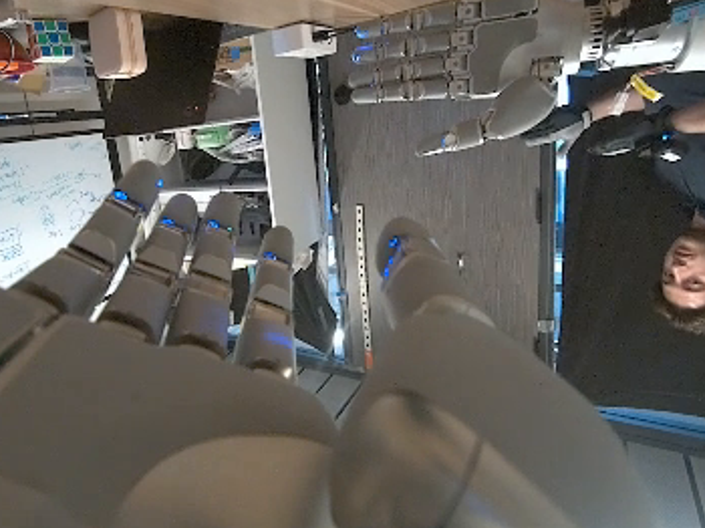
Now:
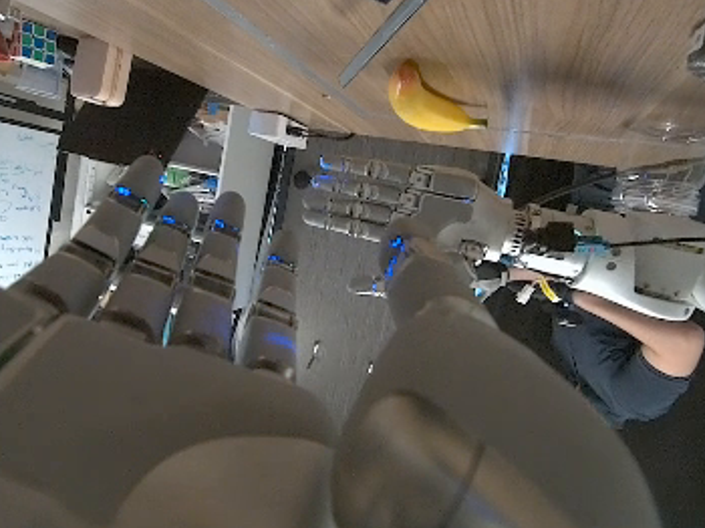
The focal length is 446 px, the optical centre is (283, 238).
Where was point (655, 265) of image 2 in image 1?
out of view
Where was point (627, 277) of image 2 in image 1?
out of view
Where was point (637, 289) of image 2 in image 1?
out of view
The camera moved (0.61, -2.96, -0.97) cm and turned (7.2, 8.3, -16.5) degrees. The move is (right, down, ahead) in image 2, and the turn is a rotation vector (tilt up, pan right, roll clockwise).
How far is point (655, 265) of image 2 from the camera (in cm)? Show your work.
In image 1: out of view, so can't triangulate
Estimated depth ≈ 39.3 cm
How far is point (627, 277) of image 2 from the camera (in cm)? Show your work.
In image 1: out of view, so can't triangulate
Estimated depth ≈ 39.5 cm
